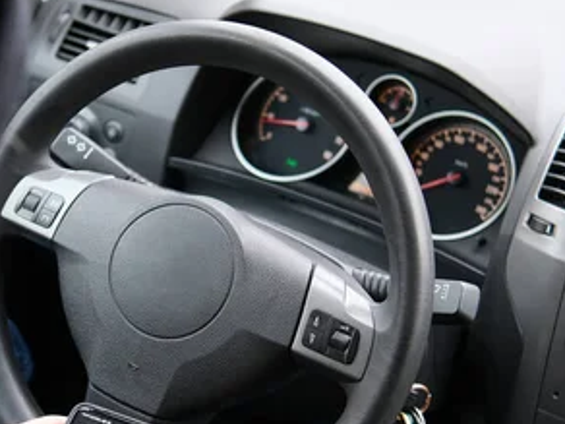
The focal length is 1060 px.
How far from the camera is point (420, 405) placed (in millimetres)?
1180

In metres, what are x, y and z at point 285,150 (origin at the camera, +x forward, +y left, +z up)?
(1.56, 0.00, 0.09)

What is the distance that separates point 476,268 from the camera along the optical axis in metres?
1.37

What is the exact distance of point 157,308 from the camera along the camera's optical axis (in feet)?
3.42

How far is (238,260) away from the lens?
3.42 feet

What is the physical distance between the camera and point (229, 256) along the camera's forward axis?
3.42 feet

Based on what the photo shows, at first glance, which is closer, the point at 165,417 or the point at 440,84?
the point at 165,417

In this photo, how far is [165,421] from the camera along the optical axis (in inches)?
41.5

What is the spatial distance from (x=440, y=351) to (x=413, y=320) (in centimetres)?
39

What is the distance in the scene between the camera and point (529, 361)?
4.12 ft

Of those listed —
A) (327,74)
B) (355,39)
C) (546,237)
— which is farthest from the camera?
(355,39)

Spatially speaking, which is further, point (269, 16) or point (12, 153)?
point (269, 16)

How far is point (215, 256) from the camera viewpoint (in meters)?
1.05

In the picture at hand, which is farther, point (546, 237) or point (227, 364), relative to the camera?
point (546, 237)

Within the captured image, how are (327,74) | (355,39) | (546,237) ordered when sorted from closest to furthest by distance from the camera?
1. (327,74)
2. (546,237)
3. (355,39)

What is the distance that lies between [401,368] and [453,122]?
56 centimetres

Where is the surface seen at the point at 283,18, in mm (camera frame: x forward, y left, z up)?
(1501, -1, 272)

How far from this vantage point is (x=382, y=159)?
96 cm

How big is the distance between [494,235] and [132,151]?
55cm

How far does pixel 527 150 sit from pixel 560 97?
0.07 metres

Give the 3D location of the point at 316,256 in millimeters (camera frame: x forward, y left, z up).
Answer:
(1093, -35, -46)

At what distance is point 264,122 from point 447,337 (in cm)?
45

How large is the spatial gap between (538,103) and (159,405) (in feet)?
2.05
